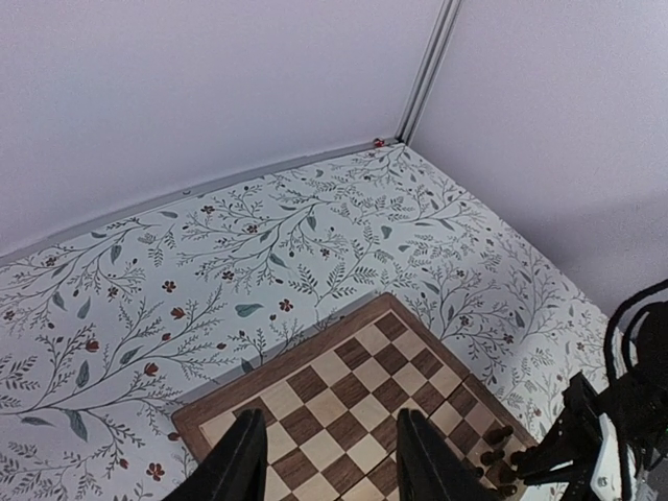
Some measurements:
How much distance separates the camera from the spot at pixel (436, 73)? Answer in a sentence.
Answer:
It's 72.4 centimetres away.
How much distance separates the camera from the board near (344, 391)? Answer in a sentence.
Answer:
It's 32.7 centimetres away.
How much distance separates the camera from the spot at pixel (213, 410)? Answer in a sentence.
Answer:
It's 28.4 centimetres away.
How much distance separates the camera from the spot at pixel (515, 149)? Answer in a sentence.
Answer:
It's 65.3 centimetres away.
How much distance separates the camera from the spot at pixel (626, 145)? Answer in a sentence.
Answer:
It's 47.0 centimetres away.
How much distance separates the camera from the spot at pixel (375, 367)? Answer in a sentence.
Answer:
It's 35.3 centimetres away.
